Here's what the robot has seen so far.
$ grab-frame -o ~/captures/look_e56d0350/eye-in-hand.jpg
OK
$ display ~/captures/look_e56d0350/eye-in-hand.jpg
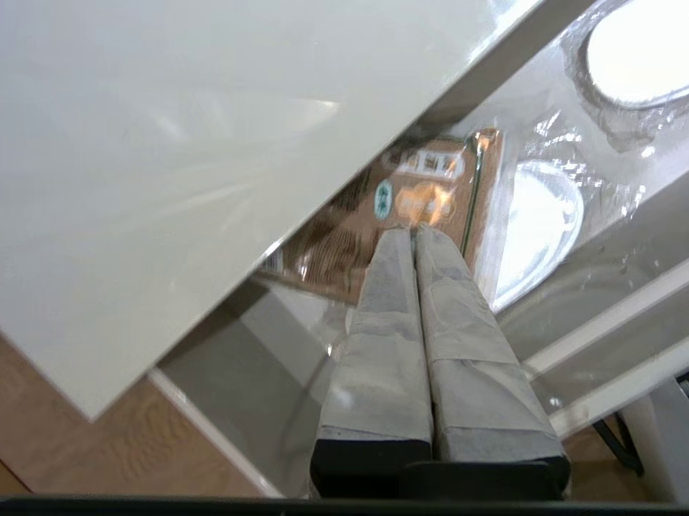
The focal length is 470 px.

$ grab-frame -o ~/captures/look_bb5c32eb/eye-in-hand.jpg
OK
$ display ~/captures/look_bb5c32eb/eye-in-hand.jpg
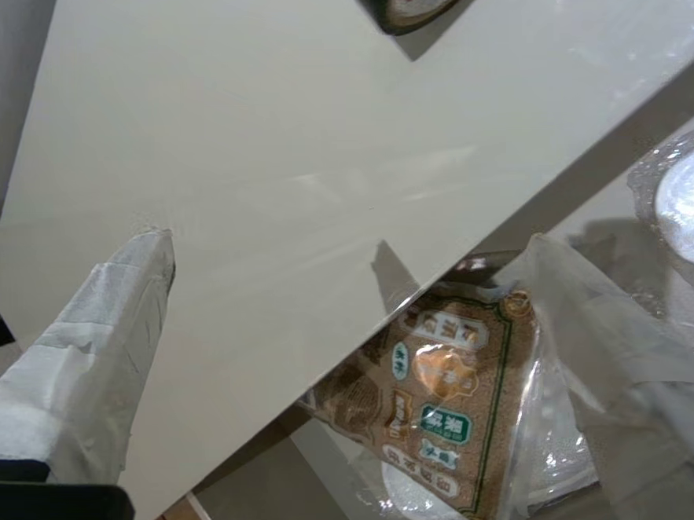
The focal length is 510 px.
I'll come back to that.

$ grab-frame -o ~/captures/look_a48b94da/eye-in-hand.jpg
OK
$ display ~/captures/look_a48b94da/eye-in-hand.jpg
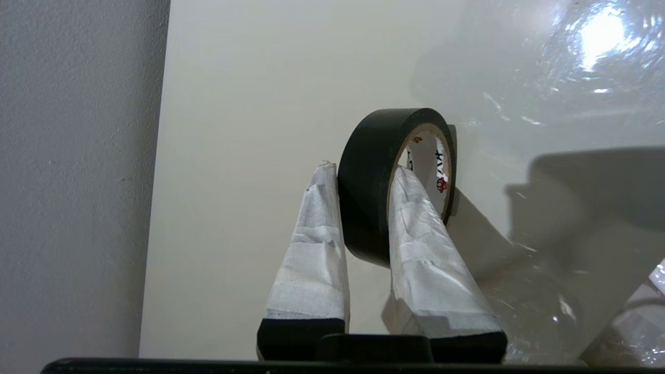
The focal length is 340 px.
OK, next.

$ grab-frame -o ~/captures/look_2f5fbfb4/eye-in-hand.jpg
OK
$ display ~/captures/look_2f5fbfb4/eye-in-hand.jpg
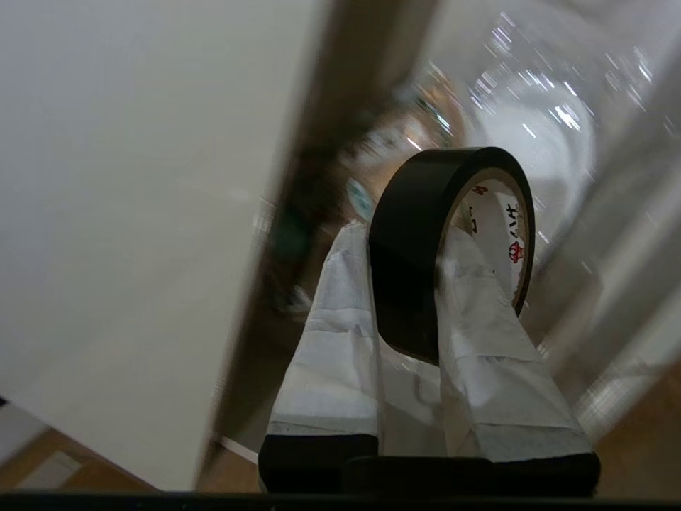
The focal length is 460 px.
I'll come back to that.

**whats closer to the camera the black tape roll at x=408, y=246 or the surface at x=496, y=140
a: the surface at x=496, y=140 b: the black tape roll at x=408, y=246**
b: the black tape roll at x=408, y=246

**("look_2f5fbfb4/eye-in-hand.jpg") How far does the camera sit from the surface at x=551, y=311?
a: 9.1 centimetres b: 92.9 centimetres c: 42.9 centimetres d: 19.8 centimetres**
c: 42.9 centimetres

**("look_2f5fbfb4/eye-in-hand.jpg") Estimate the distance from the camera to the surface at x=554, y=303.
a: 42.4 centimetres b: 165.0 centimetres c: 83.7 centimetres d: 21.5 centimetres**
a: 42.4 centimetres

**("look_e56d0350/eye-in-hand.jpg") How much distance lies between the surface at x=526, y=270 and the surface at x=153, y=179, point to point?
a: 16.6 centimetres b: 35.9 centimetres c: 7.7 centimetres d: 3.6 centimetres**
b: 35.9 centimetres

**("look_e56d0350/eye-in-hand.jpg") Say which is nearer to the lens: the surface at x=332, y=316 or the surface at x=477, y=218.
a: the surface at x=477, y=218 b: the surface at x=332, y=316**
a: the surface at x=477, y=218

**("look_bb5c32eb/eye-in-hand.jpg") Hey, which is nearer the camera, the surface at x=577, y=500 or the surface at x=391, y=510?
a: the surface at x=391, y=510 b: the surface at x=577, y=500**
b: the surface at x=577, y=500

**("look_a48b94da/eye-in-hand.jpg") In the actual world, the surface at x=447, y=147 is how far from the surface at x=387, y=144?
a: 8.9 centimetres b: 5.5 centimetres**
b: 5.5 centimetres

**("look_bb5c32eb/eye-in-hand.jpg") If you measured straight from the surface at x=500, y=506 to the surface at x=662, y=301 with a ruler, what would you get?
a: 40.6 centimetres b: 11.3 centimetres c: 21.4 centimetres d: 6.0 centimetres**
c: 21.4 centimetres

